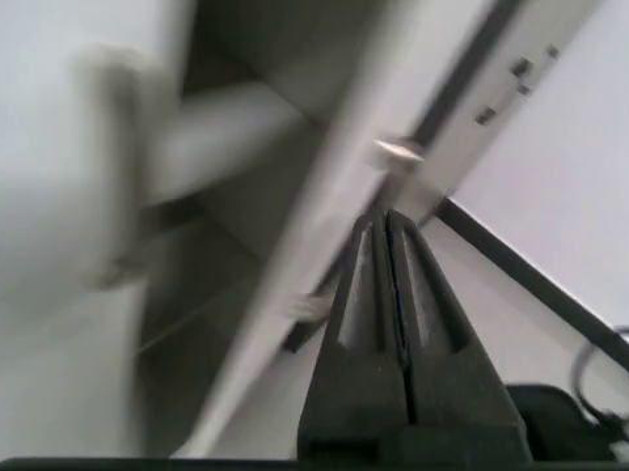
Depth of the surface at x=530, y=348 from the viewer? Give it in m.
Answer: 1.24
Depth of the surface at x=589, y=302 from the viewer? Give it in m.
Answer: 1.31
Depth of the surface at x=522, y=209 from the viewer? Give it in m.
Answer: 1.30
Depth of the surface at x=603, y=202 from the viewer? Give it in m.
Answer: 1.16
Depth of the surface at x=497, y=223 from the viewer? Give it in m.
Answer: 1.36
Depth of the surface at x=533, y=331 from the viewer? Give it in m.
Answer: 1.30
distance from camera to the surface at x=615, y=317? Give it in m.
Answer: 1.29
